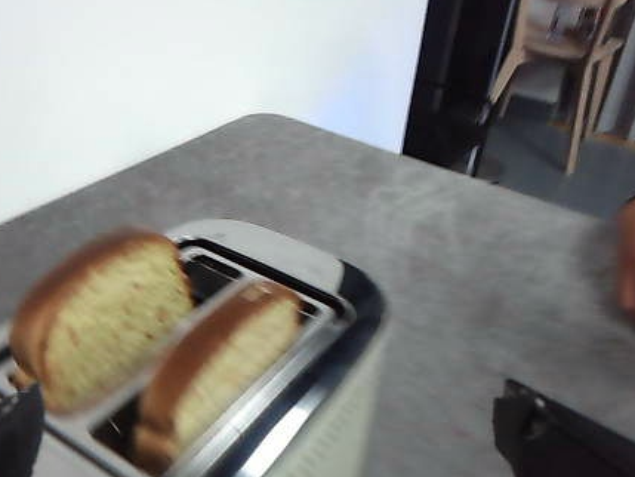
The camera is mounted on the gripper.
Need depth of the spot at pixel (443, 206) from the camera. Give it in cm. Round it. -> 88 centimetres.
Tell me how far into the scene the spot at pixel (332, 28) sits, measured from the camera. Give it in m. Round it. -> 1.26 metres.
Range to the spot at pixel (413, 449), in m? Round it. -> 0.53 metres.
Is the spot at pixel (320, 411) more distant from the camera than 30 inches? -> No.
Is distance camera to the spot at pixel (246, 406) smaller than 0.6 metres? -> Yes.
